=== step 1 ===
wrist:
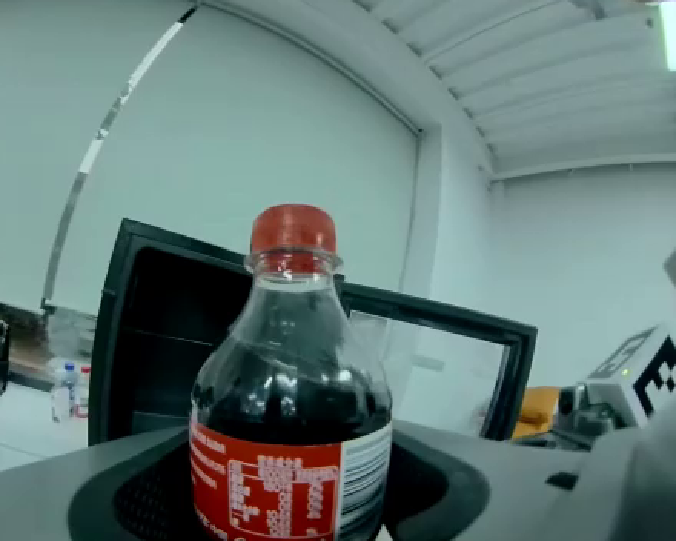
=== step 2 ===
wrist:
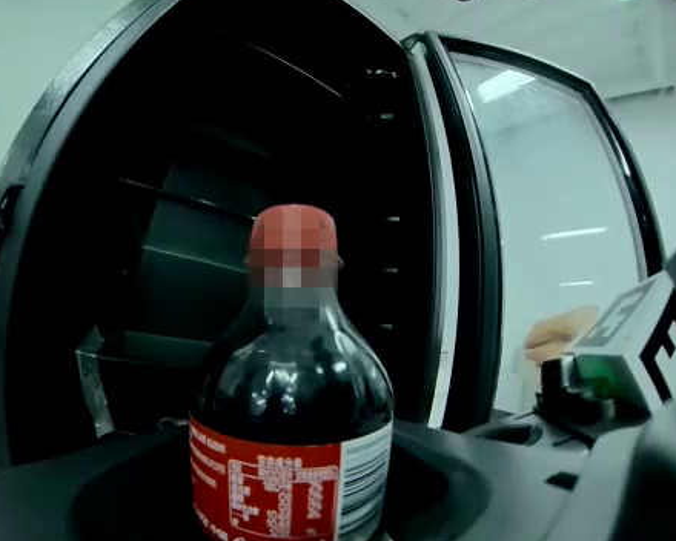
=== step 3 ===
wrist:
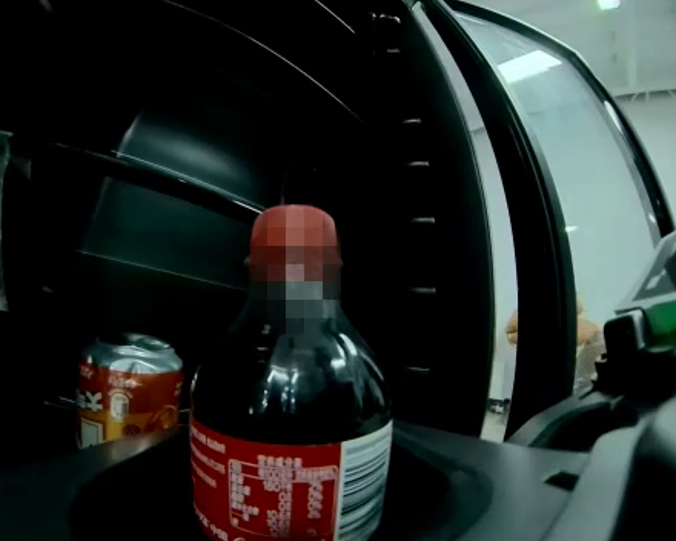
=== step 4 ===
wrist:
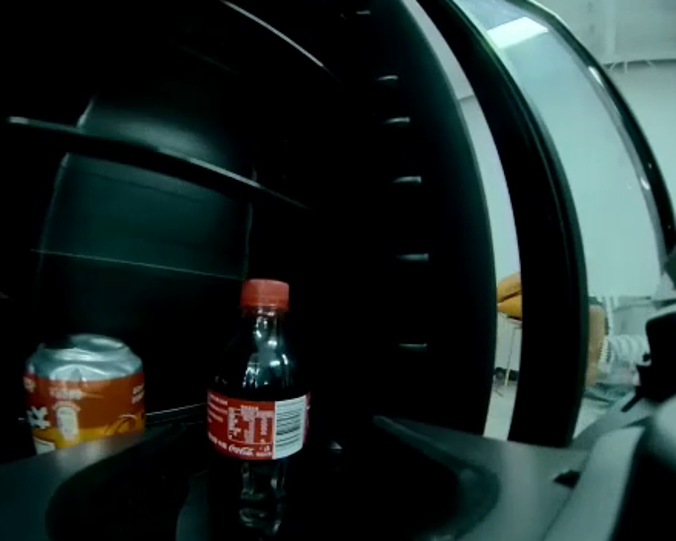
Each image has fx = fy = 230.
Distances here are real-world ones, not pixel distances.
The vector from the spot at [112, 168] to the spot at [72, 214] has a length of 7.7 cm.
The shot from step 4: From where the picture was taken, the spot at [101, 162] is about 18.4 cm away.
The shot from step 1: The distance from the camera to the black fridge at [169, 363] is 47.9 cm.
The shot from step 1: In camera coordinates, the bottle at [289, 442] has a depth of 4.6 cm.
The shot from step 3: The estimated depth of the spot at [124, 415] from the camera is 6.5 cm.
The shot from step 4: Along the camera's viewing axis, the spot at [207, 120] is 31.5 cm out.
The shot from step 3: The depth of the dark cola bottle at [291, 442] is 4.8 cm.
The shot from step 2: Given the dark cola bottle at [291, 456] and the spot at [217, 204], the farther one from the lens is the spot at [217, 204].
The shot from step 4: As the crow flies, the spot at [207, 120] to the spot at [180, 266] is 25.1 cm.
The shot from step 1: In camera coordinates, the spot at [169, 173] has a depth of 73.2 cm.
